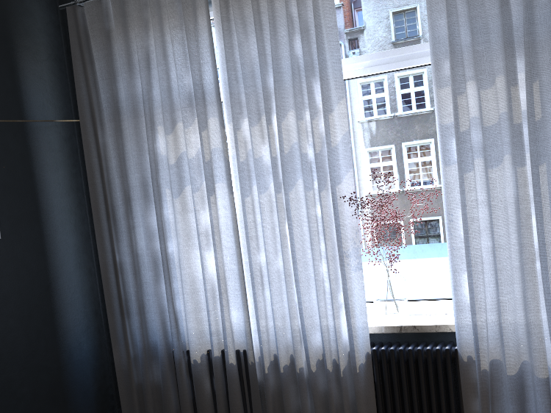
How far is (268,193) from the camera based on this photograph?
11.1 ft

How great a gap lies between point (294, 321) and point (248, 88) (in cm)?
122

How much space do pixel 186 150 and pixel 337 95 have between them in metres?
0.90

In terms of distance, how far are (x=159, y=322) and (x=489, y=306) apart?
6.05ft

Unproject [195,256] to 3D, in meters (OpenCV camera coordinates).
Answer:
(-0.45, 0.28, 3.67)

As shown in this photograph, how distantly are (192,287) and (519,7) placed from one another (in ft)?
7.11

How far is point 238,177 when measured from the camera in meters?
3.47

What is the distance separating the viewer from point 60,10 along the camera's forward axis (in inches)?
161

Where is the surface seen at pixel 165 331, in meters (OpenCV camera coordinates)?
(-0.64, 0.72, 3.76)

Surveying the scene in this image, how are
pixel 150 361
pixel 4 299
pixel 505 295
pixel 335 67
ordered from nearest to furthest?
pixel 505 295, pixel 335 67, pixel 4 299, pixel 150 361

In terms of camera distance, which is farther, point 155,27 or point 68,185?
point 68,185

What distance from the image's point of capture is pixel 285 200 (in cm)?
333

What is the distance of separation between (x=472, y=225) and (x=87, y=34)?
95.3 inches

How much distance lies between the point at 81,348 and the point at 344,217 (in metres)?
1.86

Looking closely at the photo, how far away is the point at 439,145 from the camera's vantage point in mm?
3044

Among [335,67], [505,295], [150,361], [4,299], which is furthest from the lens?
[150,361]

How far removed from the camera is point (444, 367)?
10.4 feet

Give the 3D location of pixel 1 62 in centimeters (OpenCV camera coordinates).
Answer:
(-149, -78, 364)

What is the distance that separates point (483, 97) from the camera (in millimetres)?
2904

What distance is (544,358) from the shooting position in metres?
2.85

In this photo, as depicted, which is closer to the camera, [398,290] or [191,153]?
[398,290]

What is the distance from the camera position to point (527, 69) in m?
2.82
